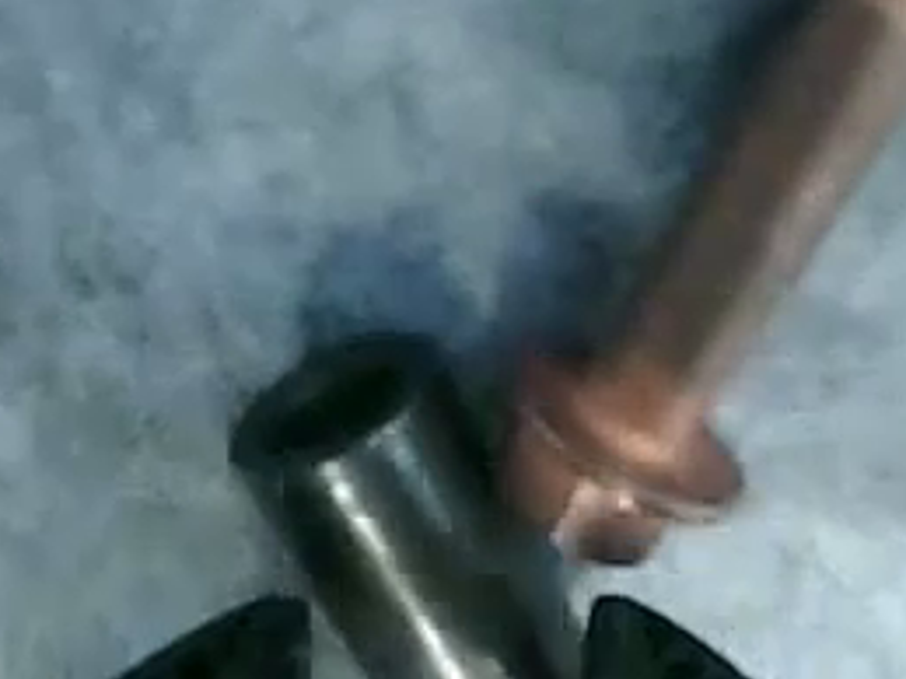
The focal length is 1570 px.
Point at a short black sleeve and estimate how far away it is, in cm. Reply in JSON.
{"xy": [418, 544], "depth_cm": 11.7}
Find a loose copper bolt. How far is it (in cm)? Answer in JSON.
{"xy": [855, 92], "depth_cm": 11.1}
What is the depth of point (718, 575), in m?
0.138
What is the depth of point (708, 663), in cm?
11.7
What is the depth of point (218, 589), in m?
0.142
